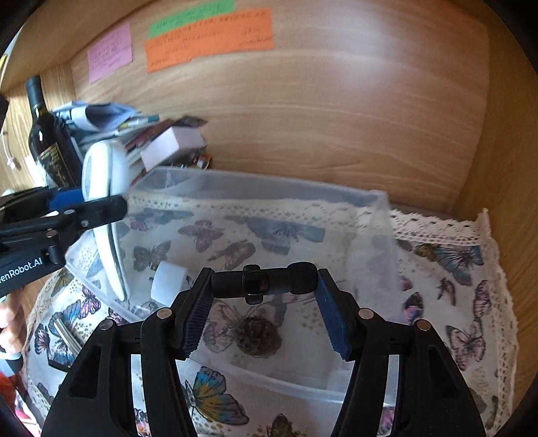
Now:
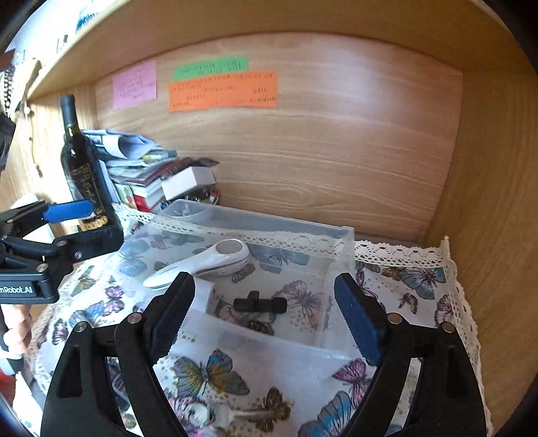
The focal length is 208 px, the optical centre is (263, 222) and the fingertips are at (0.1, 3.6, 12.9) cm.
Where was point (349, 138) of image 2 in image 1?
[362, 83]
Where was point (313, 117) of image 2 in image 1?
[318, 58]
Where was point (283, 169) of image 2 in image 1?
[286, 123]
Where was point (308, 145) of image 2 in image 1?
[314, 92]
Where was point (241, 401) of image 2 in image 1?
[238, 431]
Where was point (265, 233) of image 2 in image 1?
[268, 202]
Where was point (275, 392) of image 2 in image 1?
[282, 420]
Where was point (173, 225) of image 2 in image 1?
[154, 200]
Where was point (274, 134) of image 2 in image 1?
[272, 81]
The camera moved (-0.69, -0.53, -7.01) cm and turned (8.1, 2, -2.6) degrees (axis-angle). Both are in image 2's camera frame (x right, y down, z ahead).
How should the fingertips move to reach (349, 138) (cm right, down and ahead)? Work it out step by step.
In image 1: (362, 83)
Lens distortion: too large to triangulate
Estimated depth ≈ 28.6 cm
Right of the camera ≈ 13.3 cm
Down from the camera ≈ -13.2 cm
From the fingertips = (right, down, depth) - fingertips = (13.3, -13.2, 28.6) - (0.1, 3.6, 12.9) = (13.2, -16.8, 15.7) cm
Between the fingers? no
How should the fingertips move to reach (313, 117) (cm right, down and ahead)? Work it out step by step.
In image 1: (318, 58)
Lens distortion: too large to triangulate
Estimated depth ≈ 28.3 cm
Right of the camera ≈ 7.7 cm
Down from the camera ≈ -16.2 cm
From the fingertips = (right, down, depth) - fingertips = (7.7, -16.2, 28.3) - (0.1, 3.6, 12.9) = (7.6, -19.8, 15.4) cm
Between the fingers? no
